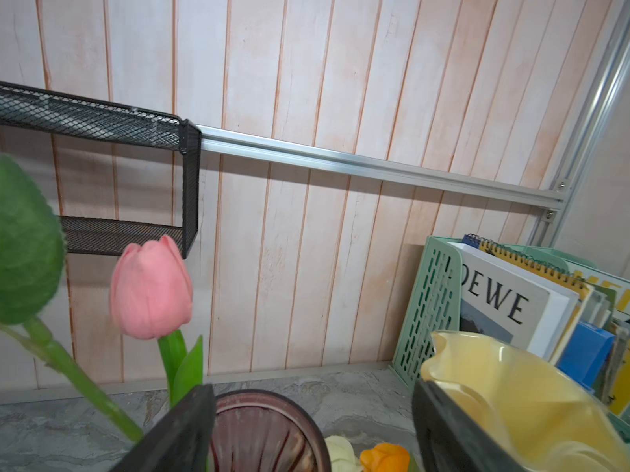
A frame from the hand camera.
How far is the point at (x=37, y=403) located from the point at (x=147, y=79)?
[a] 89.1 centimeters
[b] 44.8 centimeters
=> b
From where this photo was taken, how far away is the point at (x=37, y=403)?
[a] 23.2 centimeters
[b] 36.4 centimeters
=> b
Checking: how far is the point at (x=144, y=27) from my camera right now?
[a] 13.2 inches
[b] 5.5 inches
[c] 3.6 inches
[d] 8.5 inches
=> a
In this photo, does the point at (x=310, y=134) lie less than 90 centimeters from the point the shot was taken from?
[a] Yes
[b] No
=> a
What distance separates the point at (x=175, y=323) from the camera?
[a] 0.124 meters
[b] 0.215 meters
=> a
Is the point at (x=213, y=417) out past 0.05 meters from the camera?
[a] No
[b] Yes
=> b
